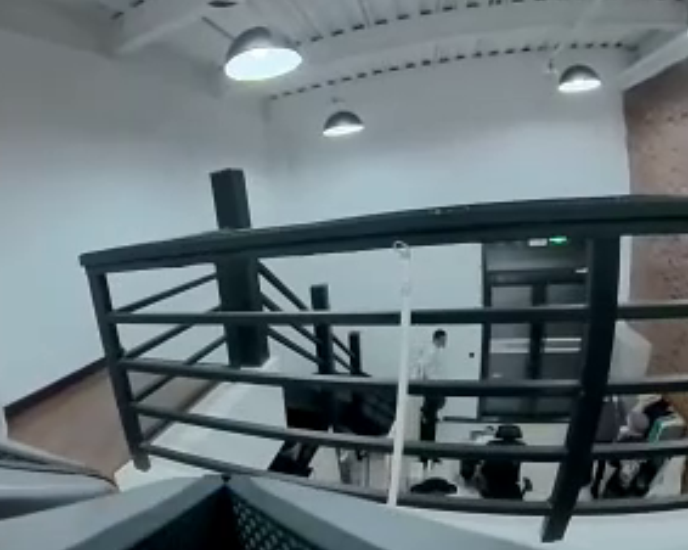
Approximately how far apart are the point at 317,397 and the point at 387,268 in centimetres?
271.2

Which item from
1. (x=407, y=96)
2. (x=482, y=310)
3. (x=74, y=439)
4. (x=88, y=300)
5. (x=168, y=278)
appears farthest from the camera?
(x=407, y=96)

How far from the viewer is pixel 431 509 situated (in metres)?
0.938

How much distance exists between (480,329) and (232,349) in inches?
191.51

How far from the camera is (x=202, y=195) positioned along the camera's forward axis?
3891mm

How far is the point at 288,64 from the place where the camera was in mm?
2302

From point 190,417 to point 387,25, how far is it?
175.01 inches

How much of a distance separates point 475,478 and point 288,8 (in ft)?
19.579

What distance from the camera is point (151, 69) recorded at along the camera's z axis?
3.041 m

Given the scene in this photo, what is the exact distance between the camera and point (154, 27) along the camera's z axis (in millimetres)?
2408

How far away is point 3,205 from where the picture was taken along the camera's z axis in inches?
64.33

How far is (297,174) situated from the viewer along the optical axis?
6.112m

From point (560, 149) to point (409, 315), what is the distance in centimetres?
591.3

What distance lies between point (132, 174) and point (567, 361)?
694.8 cm

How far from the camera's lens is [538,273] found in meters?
5.978

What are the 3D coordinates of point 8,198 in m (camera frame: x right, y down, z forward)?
(-2.058, -0.534, 1.668)

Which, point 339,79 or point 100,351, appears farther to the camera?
point 339,79

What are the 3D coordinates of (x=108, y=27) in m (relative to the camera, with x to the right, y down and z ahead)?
(-1.905, -2.242, 2.445)

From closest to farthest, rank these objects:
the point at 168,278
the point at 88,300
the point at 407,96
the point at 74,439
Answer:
the point at 74,439
the point at 88,300
the point at 168,278
the point at 407,96

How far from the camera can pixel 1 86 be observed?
156.2 cm

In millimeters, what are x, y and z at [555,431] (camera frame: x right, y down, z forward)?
(3552, 2444, 5662)

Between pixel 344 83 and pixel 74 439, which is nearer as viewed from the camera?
pixel 74 439

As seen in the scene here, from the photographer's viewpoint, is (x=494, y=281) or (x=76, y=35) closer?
(x=76, y=35)
